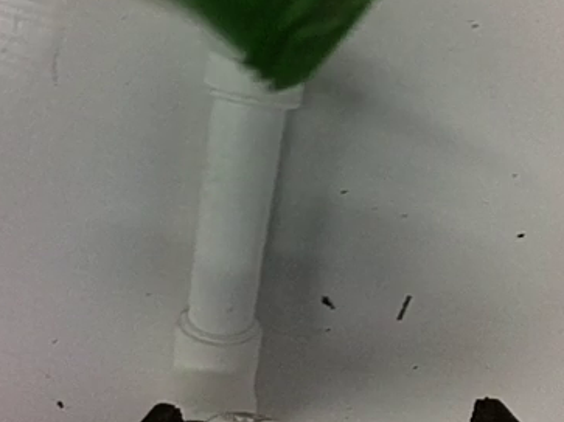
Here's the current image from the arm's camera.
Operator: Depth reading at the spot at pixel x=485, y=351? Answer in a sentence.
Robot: The scene depth at the spot at pixel x=485, y=351 is 30.0 cm.
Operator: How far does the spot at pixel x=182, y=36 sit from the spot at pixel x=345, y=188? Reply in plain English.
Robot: Straight-line distance, the spot at pixel x=345, y=188 to the spot at pixel x=182, y=36: 9.3 cm.
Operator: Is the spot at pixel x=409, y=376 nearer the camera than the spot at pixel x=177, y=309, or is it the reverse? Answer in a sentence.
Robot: Of the spot at pixel x=409, y=376 and the spot at pixel x=177, y=309, the camera is closer to the spot at pixel x=177, y=309.
